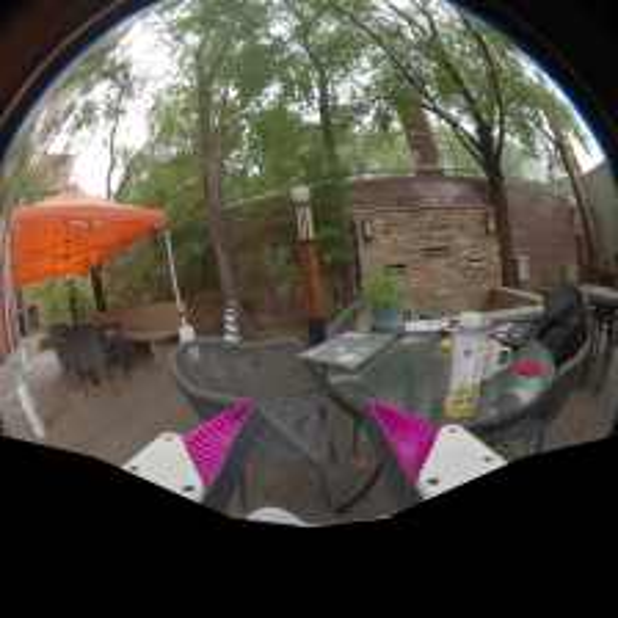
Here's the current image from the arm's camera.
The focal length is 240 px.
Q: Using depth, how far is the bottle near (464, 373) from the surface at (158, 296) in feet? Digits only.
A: 13.3
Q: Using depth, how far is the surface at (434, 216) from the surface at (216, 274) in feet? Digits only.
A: 11.3
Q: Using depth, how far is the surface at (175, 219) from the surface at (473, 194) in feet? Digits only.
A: 15.7
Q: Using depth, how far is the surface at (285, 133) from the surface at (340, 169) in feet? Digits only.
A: 3.7
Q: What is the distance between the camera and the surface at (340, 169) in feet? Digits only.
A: 9.5
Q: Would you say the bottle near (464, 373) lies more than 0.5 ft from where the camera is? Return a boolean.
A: true
